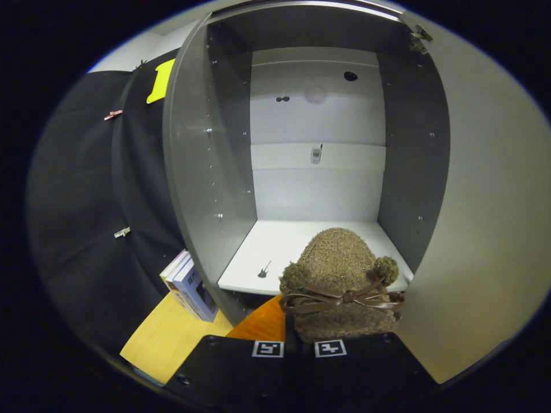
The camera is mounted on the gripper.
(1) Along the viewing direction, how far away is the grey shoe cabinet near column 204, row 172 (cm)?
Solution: 27.1 cm
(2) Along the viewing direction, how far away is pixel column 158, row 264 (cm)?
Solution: 82.7 cm
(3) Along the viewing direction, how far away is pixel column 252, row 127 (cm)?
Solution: 43.4 cm
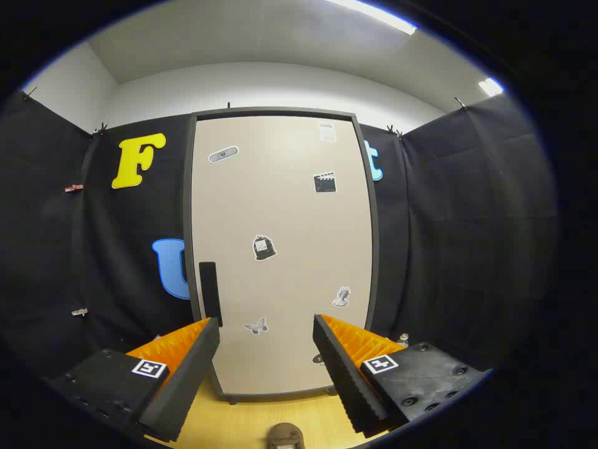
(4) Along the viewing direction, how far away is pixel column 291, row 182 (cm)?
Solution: 39.1 cm
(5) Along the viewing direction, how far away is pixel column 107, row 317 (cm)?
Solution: 52.3 cm
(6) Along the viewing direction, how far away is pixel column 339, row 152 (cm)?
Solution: 41.3 cm
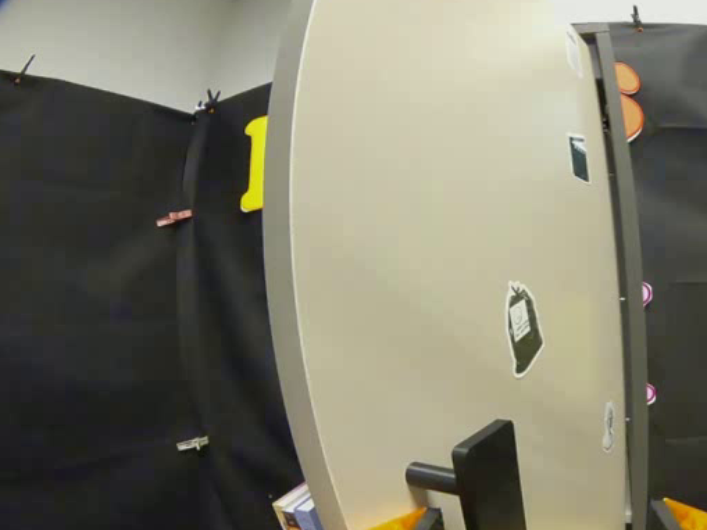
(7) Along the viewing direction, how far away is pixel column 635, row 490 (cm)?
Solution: 35.0 cm
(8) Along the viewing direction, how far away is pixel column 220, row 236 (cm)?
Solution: 121.5 cm
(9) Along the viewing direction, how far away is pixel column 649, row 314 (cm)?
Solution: 76.2 cm
